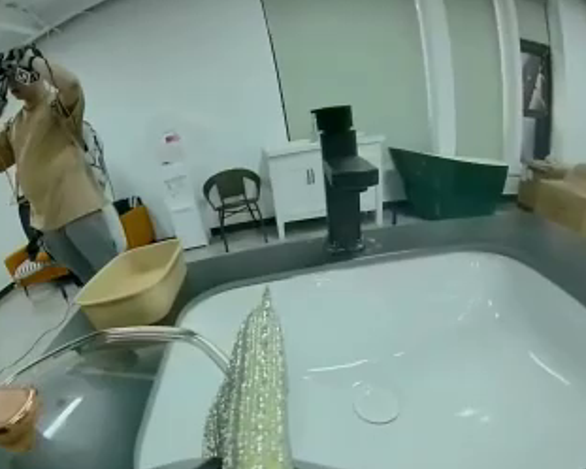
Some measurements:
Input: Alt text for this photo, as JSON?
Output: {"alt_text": "Wide-angle view over a white sink with a black faucet, a yellowish tub to the left and a person standing in the room behind."}
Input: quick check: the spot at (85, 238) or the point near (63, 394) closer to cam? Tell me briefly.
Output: The point near (63, 394) is the nearer one.
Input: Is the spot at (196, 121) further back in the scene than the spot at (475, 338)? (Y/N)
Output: Y
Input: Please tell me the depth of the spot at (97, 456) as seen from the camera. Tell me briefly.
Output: Depth: 12.5 centimeters.
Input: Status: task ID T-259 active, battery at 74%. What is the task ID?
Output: T-259
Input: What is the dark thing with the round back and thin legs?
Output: A chair
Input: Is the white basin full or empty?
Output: The white basin looks empty.
